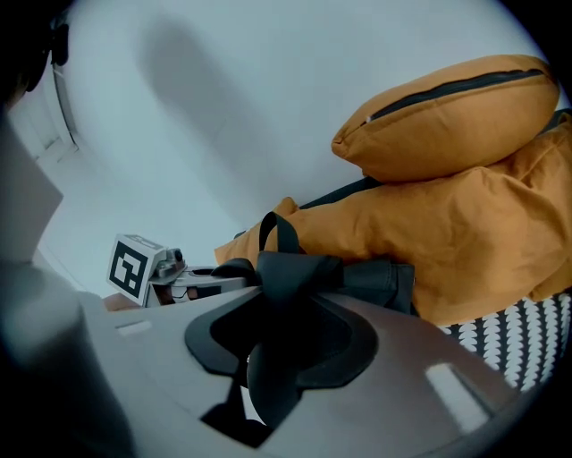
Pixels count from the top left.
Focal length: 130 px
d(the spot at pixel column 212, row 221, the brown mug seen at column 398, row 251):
Not in view.
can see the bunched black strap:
Y.
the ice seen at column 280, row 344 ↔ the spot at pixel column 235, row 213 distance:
No ice in view.
